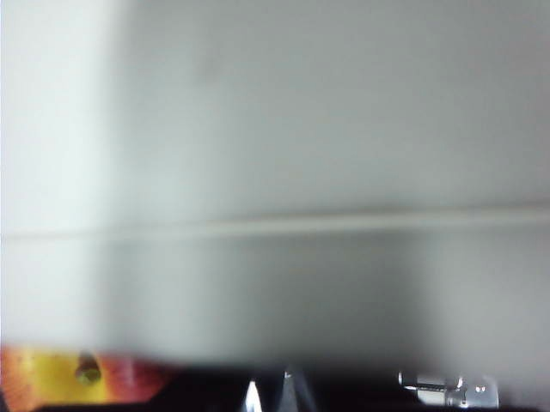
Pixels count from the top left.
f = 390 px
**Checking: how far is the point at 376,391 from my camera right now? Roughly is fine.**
Close to 7 cm.

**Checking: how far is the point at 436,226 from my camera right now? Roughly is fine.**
Close to 18 cm.

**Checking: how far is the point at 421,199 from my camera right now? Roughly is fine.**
Close to 18 cm.

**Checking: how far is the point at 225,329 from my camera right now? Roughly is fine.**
Close to 25 cm.

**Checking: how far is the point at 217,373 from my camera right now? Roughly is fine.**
Close to 7 cm.

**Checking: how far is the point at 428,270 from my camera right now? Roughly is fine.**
Close to 18 cm.

